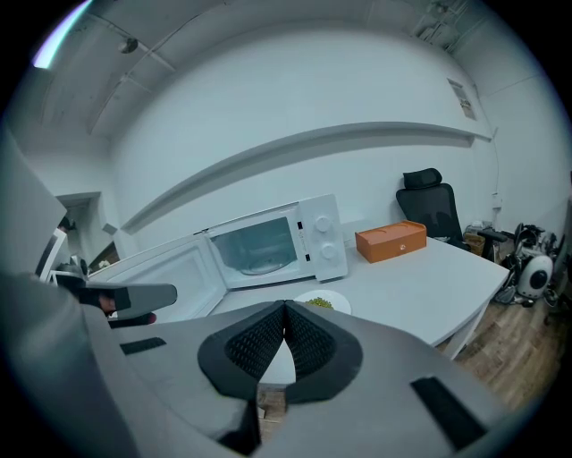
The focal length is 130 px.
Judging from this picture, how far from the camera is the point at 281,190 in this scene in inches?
41.63

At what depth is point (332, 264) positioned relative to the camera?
369mm

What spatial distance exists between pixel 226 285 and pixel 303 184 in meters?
0.888

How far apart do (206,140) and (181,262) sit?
42.20 inches

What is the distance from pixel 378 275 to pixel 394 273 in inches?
1.91

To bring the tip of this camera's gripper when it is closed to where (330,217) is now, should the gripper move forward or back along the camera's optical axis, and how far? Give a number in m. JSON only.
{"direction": "forward", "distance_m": 0.235}

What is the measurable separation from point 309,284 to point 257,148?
971mm

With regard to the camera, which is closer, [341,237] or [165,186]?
[341,237]

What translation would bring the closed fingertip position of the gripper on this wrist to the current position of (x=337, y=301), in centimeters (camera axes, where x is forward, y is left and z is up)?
(19.0, -13.1, -11.3)

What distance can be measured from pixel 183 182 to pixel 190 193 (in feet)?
0.541

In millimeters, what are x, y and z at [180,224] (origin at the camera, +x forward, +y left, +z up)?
(1224, 1133, 83)

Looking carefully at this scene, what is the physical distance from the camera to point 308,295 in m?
0.345

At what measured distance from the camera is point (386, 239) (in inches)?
15.60

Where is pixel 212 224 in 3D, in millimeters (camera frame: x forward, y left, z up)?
(1178, 698, 81)

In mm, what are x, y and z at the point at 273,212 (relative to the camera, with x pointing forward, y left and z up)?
(388, 39, 59)

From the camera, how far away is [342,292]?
326 mm

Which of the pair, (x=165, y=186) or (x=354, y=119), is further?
(x=165, y=186)

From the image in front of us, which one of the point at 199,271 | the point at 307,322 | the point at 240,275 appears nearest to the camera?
the point at 307,322

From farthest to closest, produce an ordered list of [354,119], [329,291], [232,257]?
1. [354,119]
2. [232,257]
3. [329,291]

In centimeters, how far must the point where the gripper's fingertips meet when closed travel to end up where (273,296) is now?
32.6

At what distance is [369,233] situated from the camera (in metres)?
0.482

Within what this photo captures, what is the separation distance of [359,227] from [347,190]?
1.010 feet

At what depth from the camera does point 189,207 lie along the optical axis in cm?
117.3

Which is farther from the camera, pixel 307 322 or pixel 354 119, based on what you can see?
pixel 354 119

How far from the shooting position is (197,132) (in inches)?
34.62

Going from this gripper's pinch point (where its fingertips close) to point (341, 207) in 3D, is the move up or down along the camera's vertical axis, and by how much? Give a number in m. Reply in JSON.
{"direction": "up", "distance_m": 0.252}

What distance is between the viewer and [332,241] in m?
0.354
